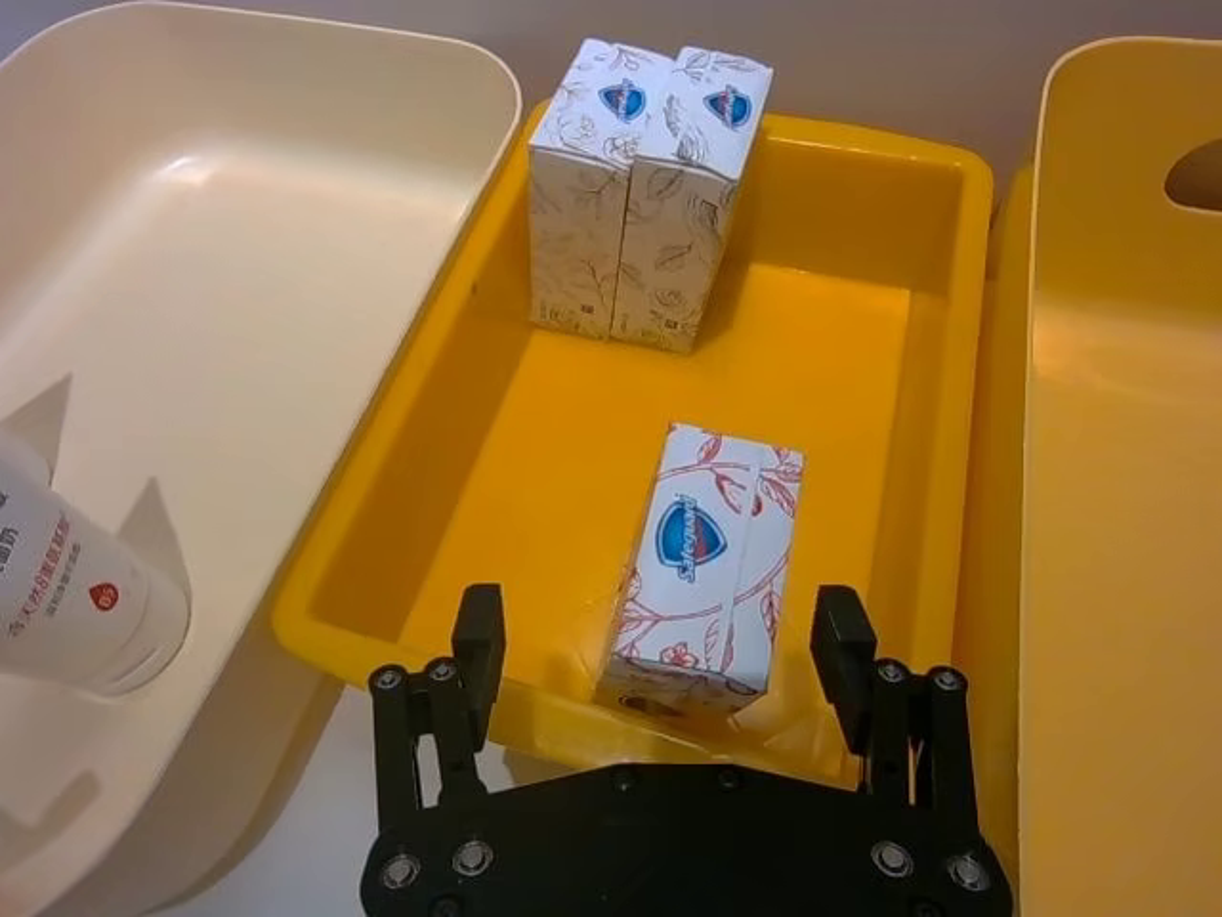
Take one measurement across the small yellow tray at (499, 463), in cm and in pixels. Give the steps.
True size ≈ 18.0 cm
Edge pixels: (366, 413), (965, 466)
Size in pixels = √((965 - 366)² + (466 - 413)²) = 601 px
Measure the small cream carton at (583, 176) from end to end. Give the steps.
True size ≈ 11.1 cm
Edge pixels: (548, 326), (615, 44)
Size in pixels = √((615 - 548)² + (326 - 44)²) = 290 px
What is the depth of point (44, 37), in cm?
34.0
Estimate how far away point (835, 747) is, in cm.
25.2
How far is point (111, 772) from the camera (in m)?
0.26
